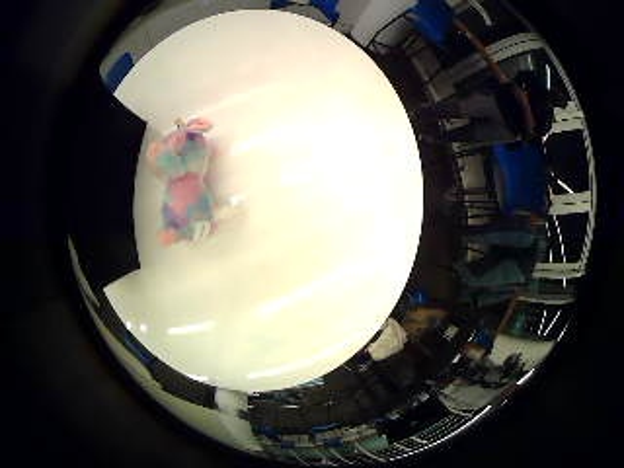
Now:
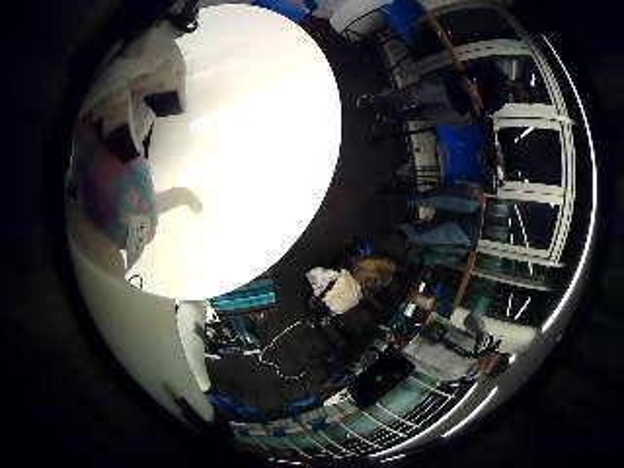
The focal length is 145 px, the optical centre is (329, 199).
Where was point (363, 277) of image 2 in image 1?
[413, 328]
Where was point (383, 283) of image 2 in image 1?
[429, 328]
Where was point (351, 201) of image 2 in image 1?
hidden
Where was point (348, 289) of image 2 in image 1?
[393, 338]
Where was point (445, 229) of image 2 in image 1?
[503, 267]
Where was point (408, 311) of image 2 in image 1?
[455, 359]
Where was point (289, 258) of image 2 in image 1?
hidden
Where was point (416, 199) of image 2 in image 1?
[473, 237]
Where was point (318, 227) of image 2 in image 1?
hidden
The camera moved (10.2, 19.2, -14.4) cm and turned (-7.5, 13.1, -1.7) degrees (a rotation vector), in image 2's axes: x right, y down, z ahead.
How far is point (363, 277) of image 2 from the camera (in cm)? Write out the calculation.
Match in image 1: (413, 328)
Lens distortion: too large to triangulate
Depth ≈ 100.8 cm
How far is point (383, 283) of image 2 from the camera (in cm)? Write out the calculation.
Match in image 1: (429, 328)
Lens distortion: too large to triangulate
Depth ≈ 124.9 cm
